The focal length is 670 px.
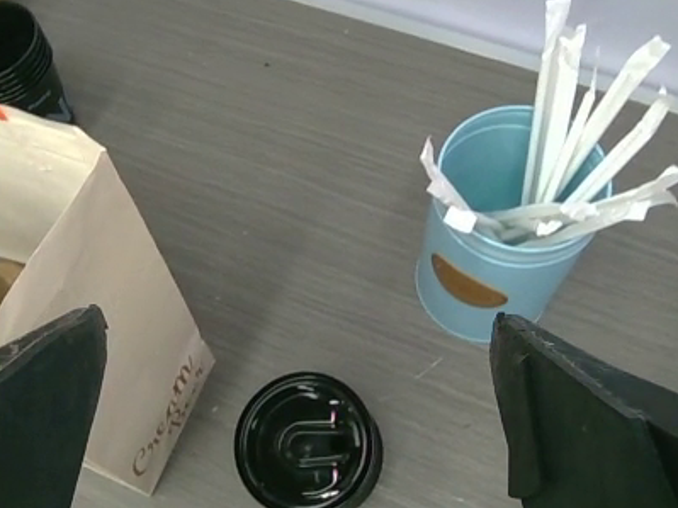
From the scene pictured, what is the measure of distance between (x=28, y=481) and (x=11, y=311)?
17.2cm

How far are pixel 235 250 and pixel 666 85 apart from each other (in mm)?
437

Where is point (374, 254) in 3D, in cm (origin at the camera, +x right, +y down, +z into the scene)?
(2.9, 0.0, 55.9)

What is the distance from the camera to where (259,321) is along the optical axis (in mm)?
534

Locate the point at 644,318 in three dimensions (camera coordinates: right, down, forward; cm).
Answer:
(23.8, 5.0, 52.9)

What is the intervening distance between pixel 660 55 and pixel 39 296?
1.093ft

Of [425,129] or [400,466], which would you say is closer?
[400,466]

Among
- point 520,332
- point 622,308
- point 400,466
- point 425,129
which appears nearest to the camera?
point 520,332

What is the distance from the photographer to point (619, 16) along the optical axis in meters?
0.60

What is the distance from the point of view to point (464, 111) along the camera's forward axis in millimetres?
624

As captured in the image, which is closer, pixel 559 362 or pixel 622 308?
pixel 559 362

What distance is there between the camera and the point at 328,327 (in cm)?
53.0

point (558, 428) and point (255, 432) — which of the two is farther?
point (255, 432)

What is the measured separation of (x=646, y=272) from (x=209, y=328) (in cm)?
35.5

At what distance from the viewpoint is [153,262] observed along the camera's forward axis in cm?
36.0

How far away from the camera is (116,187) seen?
30.1cm

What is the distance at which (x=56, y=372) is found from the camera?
11.9 centimetres

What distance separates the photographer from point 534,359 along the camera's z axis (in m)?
0.12

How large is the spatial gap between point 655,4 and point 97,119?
51.4 centimetres

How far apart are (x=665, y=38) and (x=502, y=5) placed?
0.487 ft

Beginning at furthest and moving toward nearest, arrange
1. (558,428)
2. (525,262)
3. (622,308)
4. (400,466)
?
(622,308) → (400,466) → (525,262) → (558,428)

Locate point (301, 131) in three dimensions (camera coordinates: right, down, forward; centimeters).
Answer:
(-3.5, -11.4, 61.8)

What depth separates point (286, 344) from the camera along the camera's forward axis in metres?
0.52
